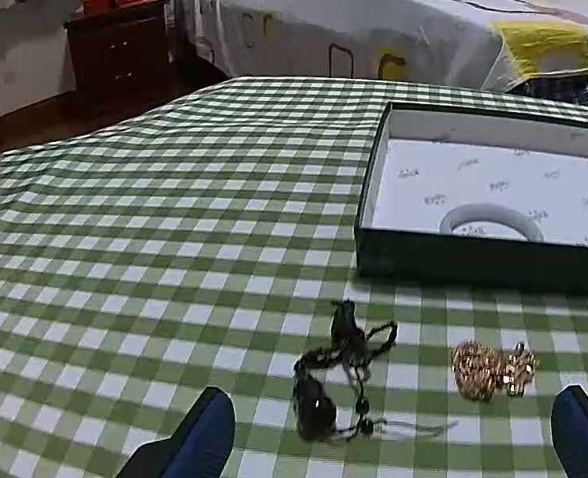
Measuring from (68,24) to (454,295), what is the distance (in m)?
2.106

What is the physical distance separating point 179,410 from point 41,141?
2100 mm

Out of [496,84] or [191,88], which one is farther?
[191,88]

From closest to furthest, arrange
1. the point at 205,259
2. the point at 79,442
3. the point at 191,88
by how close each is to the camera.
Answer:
the point at 79,442 → the point at 205,259 → the point at 191,88

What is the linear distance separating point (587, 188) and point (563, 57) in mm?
425

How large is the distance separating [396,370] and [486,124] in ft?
0.911

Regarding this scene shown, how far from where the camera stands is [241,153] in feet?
1.420

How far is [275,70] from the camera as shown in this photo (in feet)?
4.198

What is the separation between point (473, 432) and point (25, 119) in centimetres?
256.9

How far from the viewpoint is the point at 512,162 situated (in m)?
0.384

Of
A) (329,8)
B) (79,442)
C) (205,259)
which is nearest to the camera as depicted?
(79,442)

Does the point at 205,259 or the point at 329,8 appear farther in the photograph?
the point at 329,8

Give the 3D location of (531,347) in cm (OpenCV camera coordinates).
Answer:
(12.0, 5.5, 22.2)

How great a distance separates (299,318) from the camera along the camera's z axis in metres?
0.258

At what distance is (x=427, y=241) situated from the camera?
0.828 ft

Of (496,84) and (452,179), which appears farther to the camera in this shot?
(496,84)

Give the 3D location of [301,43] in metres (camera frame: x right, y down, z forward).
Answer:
(0.003, -0.464, 1.099)

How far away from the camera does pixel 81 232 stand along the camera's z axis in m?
0.350

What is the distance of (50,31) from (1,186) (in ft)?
6.901

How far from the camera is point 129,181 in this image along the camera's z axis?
410 millimetres

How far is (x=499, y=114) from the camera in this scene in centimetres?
40.0

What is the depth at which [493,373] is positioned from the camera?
0.681ft

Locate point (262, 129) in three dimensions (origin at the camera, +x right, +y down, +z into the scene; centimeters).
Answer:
(-3.4, -10.8, 47.8)
